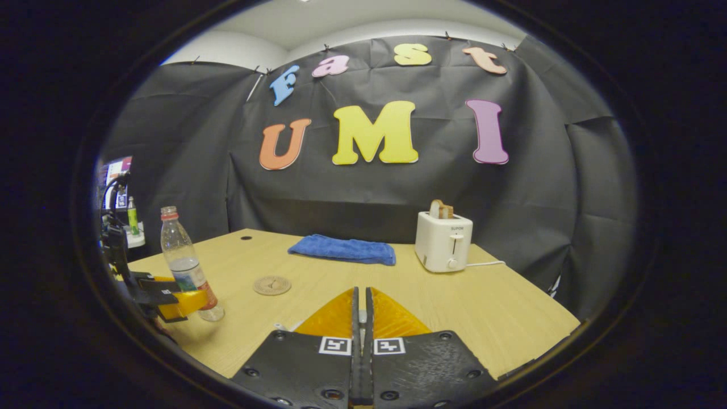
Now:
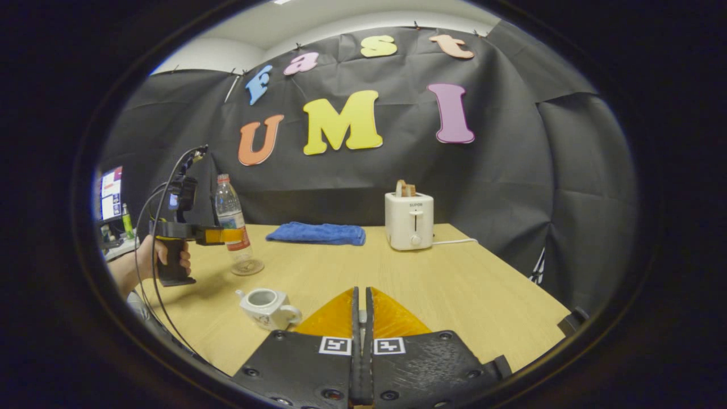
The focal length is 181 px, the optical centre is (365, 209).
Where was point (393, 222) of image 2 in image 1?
[431, 244]
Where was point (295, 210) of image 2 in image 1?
[318, 221]
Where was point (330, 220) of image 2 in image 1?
[357, 235]
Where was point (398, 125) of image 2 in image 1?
[435, 141]
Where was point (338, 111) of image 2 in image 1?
[372, 121]
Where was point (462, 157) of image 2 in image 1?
[495, 177]
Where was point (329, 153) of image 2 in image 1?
[360, 164]
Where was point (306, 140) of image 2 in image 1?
[336, 149]
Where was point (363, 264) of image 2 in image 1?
[396, 285]
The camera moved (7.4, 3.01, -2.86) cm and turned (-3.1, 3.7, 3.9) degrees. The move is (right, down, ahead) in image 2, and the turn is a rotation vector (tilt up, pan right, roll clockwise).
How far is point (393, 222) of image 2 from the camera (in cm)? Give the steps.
Same point in image 1: (431, 244)
Lens distortion: too large to triangulate
Depth by eye: about 50.1 cm
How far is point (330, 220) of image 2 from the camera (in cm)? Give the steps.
Same point in image 1: (357, 235)
Lens distortion: small
With the camera's turn undone = (357, 235) rotated by (3.1, -3.7, -3.9) degrees = (347, 226)
Shift in x = 347 - 330 = 17 px
Pixels from centre = 347 - 365 = -18 px
Depth = (focal length * move right - pixels from centre * move ahead) / shift = (181 * 7.4 - (-18) * (-2.86)) / 17 = (1339.4 - 51.48) / 17 = 1287.92 / 17 = 75.8 cm
